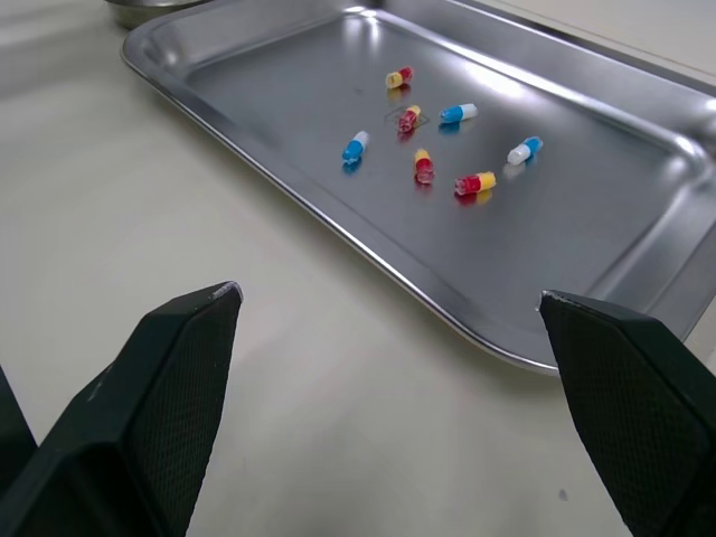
Operator: Work out how far the point at (59, 371) is from the camera's viewpoint.
Robot: 5.6 inches.
Operator: Report the depth value at the point at (142, 166).
Robot: 8.3 inches.
Operator: Using depth, how far is the point at (286, 459) from the point at (241, 270)?
Robot: 3.0 inches.
Operator: By what amount is the point at (132, 99) deeper than the point at (359, 492)?
Robot: 5.0 inches.
Operator: What's the range from the camera to the point at (241, 270)?
Robot: 6.7 inches.
Operator: the camera and the point at (286, 459) less than 10 inches apart? True or false?
Robot: True.
Operator: Judging from the image, how far is the point at (132, 99) from the point at (142, 166)?
Robot: 2.6 inches.
Operator: what is distance of the point at (60, 373) to the camera
Robot: 5.6 inches.
